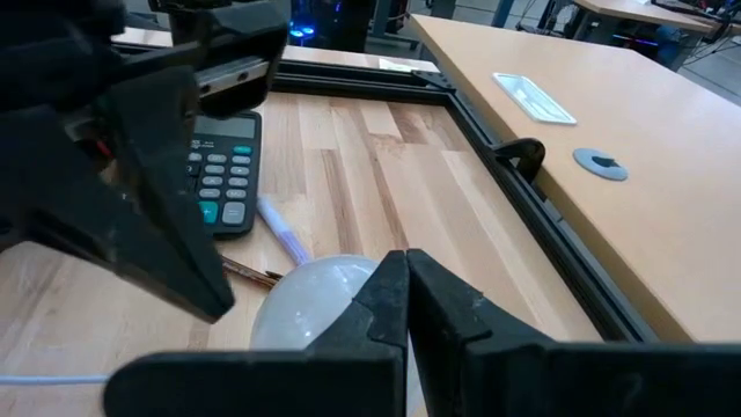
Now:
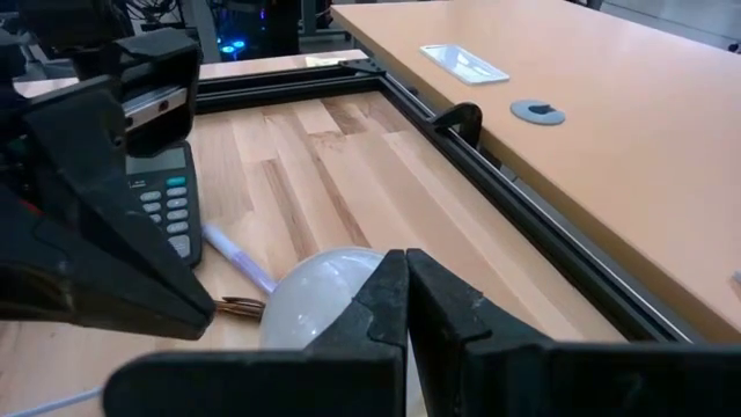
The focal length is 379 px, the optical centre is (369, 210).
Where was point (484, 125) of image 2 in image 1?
[544, 165]
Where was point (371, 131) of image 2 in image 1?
[430, 144]
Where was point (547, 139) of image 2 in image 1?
[605, 193]
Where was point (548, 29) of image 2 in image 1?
[623, 83]
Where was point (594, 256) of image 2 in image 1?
[636, 322]
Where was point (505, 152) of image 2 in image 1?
[560, 195]
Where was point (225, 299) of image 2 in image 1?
[267, 273]
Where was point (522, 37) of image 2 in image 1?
[596, 85]
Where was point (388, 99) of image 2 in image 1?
[452, 116]
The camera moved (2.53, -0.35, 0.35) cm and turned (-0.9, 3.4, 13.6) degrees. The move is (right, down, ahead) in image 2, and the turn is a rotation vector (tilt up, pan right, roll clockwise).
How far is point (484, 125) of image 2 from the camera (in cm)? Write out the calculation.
Same point in image 1: (544, 165)
Lens distortion: small
With the camera's turn undone = (544, 165) rotated by (0.9, -3.4, -13.6) degrees = (502, 124)
Shift in x = 502 − 484 = 18 px
Pixels from centre = 502 − 369 = 133 px
Depth = (focal length × move right − pixels from centre × move ahead) ÷ shift = (379 × 2.53 − 133 × 0.35) ÷ 18 = (958.87 − 46.55) ÷ 18 = 912.32 ÷ 18 = 50.7 cm
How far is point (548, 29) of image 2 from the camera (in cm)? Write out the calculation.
Same point in image 1: (623, 83)
Lens distortion: small
With the camera's turn undone = (623, 83) rotated by (0.9, -3.4, -13.6) degrees = (557, 29)
Shift in x = 557 − 548 = 9 px, too small to triangulate
Depth by eye ≈ 87.2 cm
